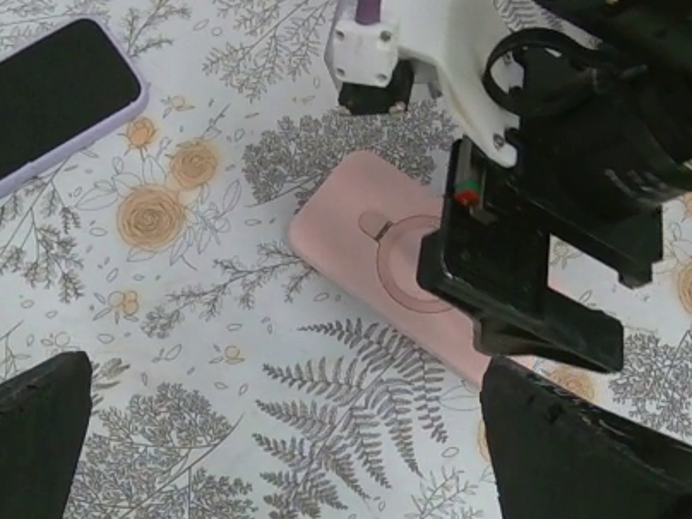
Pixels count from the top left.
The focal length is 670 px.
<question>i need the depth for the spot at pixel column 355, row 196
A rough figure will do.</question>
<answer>39 centimetres</answer>
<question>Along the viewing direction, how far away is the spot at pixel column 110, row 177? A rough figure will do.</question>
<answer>39 centimetres</answer>
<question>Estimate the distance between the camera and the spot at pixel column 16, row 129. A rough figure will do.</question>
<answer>38 centimetres</answer>
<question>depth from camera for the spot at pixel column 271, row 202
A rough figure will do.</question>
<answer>39 centimetres</answer>
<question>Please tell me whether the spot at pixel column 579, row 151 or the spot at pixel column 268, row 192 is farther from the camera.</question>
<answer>the spot at pixel column 268, row 192</answer>
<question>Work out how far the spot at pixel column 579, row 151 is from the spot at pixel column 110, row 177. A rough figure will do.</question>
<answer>26 centimetres</answer>
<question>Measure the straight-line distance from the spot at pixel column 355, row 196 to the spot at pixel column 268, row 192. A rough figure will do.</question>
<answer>5 centimetres</answer>
